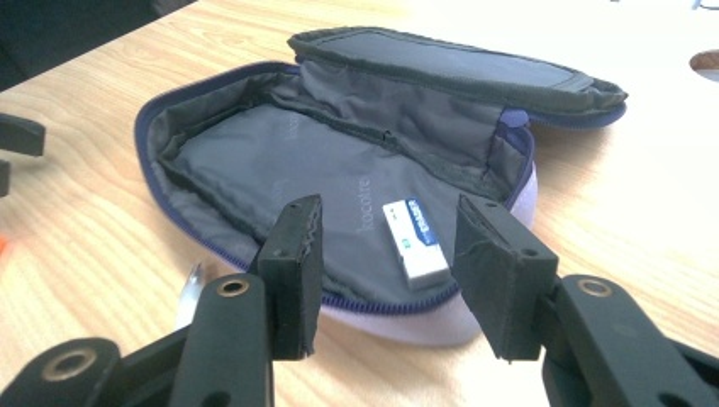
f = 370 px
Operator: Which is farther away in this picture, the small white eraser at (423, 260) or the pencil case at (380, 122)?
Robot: the pencil case
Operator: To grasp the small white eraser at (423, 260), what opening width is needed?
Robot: 0.7 in
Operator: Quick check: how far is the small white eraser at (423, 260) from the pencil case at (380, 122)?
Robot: 4.3 in
